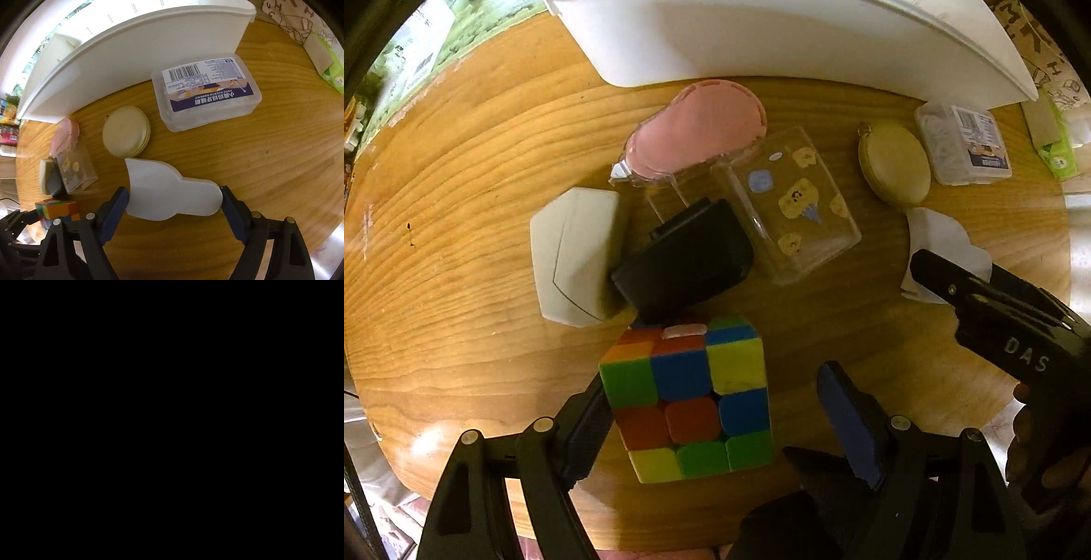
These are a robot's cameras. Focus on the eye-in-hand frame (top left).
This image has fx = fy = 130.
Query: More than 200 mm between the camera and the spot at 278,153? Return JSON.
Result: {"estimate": false}
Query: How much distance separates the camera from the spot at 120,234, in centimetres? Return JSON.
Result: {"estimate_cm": 13}
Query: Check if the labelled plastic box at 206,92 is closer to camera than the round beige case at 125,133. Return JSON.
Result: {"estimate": true}
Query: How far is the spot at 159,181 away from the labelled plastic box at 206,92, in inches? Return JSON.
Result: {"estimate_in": 3}
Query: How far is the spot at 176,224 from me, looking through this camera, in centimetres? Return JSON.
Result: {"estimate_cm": 12}
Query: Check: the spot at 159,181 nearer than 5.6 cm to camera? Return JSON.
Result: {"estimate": false}
